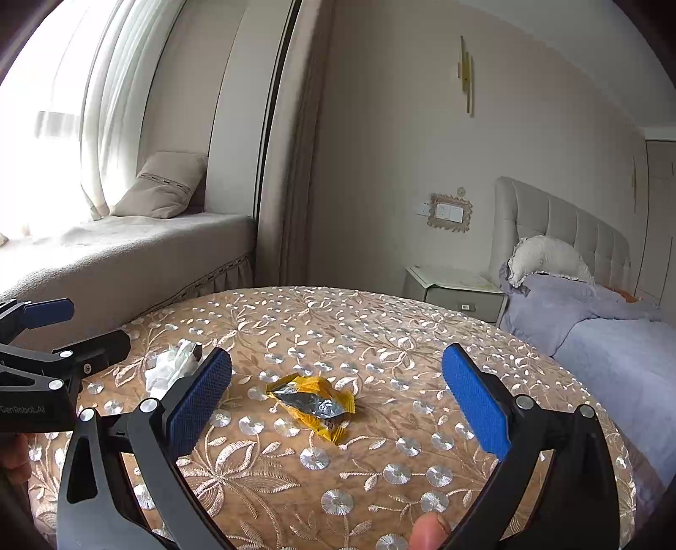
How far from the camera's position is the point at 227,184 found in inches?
37.50

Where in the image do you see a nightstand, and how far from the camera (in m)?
(456, 291), 1.109 m

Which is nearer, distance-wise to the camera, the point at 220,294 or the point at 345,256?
the point at 220,294

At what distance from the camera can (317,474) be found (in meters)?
0.168

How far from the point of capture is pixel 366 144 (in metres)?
1.267

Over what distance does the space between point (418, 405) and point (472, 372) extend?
20.8cm

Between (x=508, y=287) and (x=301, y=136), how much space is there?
1201 millimetres

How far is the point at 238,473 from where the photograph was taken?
0.154 metres

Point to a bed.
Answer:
(612,346)

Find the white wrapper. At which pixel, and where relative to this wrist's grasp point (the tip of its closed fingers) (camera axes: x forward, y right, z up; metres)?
(171, 367), offset (0.072, -0.159, -0.048)

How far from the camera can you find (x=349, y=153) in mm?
1281

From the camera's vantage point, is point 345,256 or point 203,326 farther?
point 345,256

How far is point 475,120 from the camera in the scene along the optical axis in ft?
3.872

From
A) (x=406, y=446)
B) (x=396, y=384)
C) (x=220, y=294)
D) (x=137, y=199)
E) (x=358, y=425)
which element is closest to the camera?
(x=406, y=446)

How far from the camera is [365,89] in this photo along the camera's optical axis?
1.165m

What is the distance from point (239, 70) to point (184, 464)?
1.281 meters

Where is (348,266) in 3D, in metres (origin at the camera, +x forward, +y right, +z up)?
(1.463, 0.061, 0.069)

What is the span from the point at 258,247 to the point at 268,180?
0.251m

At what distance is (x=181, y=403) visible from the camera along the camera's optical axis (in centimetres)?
6.7

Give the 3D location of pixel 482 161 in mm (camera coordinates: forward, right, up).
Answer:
(1254, 857, 690)
